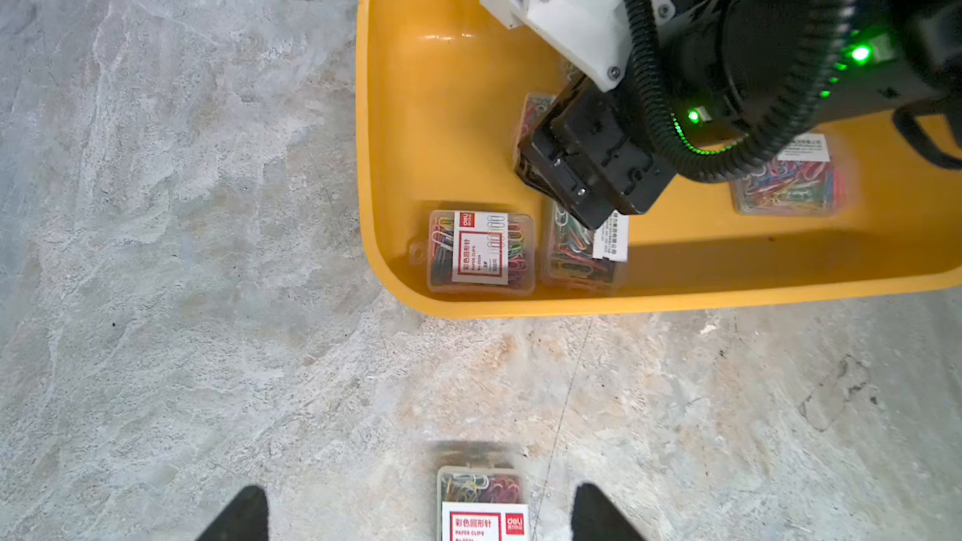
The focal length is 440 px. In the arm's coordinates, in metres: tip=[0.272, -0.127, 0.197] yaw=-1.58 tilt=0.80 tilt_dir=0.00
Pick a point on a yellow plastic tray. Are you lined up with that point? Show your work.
Yellow plastic tray: at (449, 73)
Spot straight below the gripper: (423, 443)
Error right in the picture: about 0.024 m
Error up in the picture: about 0.259 m
Picture right, in the arm's axes = (cos(yaw), sin(yaw)) = (cos(-1.58), sin(-1.58)) = (-0.009, -1.000)
Picture up, in the arm's axes = (-sin(yaw), cos(yaw)) = (1.000, -0.009)
Move = error right * picture right + error up * picture up = 0.024 * (-0.009, -1.000) + 0.259 * (1.000, -0.009) = (0.259, -0.026) m
New position = tip + move = (0.272, -0.127) + (0.259, -0.026) = (0.531, -0.153) m
Length of the move = sqrt(0.259^2 + (-0.026)^2) = 0.260 m
Lined up (within 0.02 m)? 0.260 >= 0.02, so no
